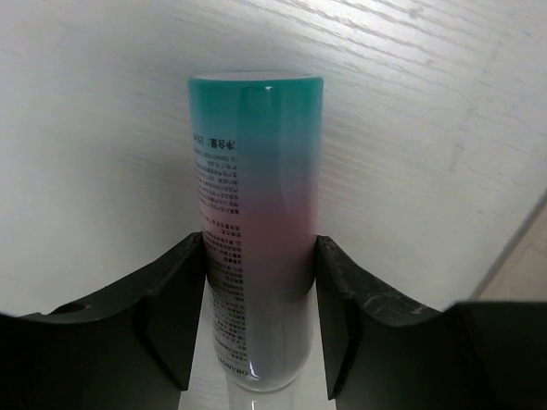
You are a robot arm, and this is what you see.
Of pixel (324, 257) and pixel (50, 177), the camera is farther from pixel (50, 177).
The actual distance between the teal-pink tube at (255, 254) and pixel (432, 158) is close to 0.090 metres.
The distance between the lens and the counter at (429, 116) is 0.147 metres.
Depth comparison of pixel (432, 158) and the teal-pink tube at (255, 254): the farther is pixel (432, 158).
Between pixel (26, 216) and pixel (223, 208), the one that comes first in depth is pixel (223, 208).
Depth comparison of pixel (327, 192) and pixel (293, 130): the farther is pixel (327, 192).
